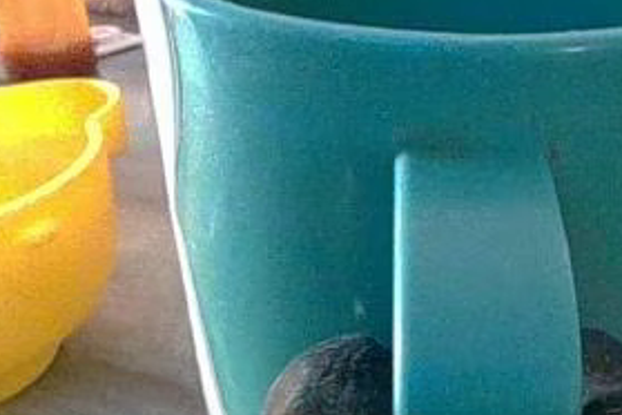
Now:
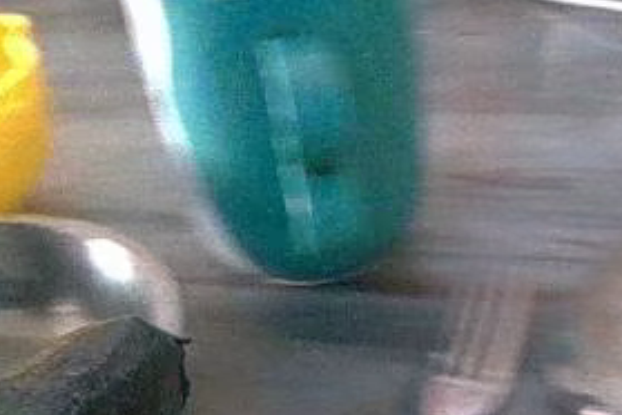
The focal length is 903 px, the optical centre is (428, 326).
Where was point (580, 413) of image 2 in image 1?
out of view
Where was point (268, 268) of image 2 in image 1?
out of view
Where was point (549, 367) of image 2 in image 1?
out of view
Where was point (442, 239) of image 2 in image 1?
out of view
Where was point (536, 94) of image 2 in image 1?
out of view
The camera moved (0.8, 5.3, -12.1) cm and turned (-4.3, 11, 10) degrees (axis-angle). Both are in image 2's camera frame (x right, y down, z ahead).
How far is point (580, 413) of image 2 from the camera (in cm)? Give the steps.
In image 1: out of view, so can't triangulate
Depth ≈ 20.8 cm
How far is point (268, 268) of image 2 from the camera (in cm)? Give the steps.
In image 1: out of view, so can't triangulate
Depth ≈ 26.0 cm
